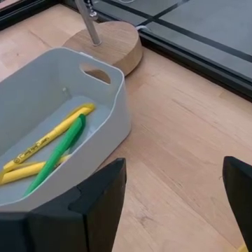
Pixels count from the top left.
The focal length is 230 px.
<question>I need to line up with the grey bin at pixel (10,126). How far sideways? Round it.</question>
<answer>19 cm to the left</answer>
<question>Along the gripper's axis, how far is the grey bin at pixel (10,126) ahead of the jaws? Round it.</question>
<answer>18 cm</answer>
